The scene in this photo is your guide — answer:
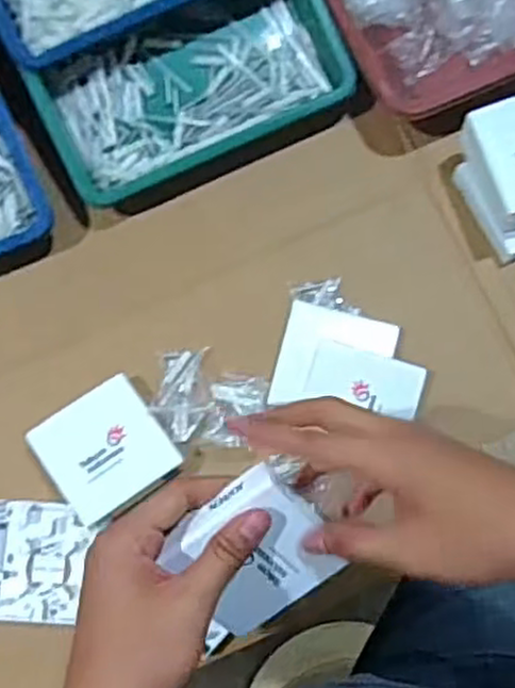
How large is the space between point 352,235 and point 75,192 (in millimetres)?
229

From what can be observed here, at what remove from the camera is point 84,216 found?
0.63m

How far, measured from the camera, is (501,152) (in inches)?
22.36

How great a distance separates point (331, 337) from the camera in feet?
1.93

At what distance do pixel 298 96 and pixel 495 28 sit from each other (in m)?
0.17

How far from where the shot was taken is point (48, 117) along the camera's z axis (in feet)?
2.02

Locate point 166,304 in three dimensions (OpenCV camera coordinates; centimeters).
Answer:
(-7.4, -3.2, 63.7)

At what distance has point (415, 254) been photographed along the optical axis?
2.083 ft

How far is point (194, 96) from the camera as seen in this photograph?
0.64m

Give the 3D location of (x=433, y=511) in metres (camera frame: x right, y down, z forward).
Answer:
(0.089, 0.084, 0.379)

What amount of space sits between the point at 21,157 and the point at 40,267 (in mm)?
86

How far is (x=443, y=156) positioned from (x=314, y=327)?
0.589ft

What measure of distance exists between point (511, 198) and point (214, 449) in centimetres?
29.1

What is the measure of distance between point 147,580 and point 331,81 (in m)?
0.43

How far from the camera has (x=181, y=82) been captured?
64.1cm

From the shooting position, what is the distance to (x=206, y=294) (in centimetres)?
64.6

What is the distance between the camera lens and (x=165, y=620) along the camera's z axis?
38.5cm

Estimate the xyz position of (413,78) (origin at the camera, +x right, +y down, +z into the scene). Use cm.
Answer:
(13.0, -21.8, 64.0)
